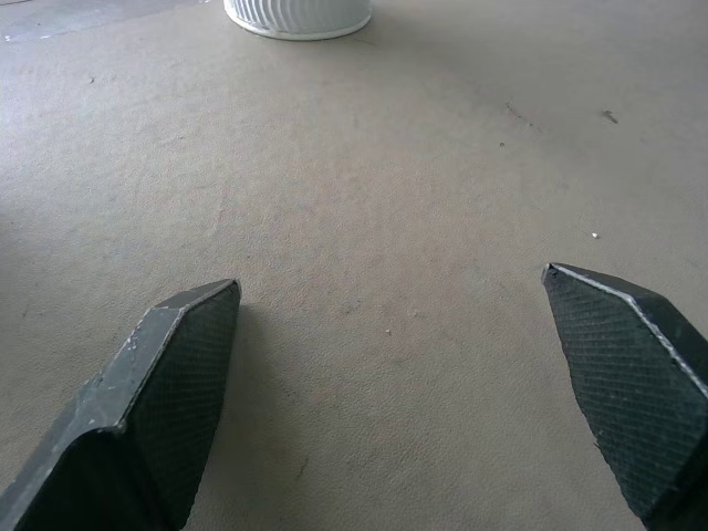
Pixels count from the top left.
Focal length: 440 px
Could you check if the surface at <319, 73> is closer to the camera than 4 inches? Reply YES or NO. NO.
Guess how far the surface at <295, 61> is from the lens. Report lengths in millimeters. 175 millimeters.
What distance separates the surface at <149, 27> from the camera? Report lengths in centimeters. 18.6 centimeters.
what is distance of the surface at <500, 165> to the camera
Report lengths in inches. 5.5 inches.
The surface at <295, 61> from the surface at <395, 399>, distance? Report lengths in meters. 0.144 meters.
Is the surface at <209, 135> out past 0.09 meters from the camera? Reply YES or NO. YES.
